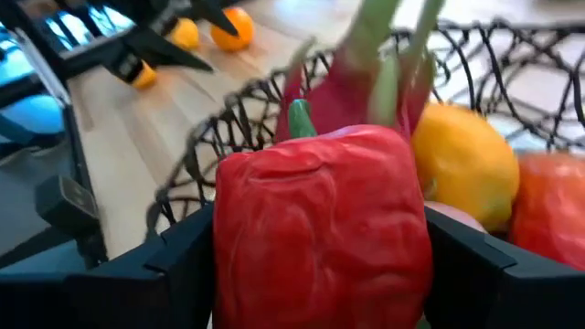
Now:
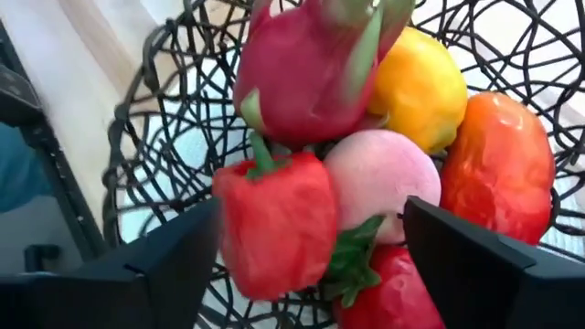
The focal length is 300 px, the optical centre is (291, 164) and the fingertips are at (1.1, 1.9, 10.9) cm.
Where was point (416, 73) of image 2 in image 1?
[453, 141]
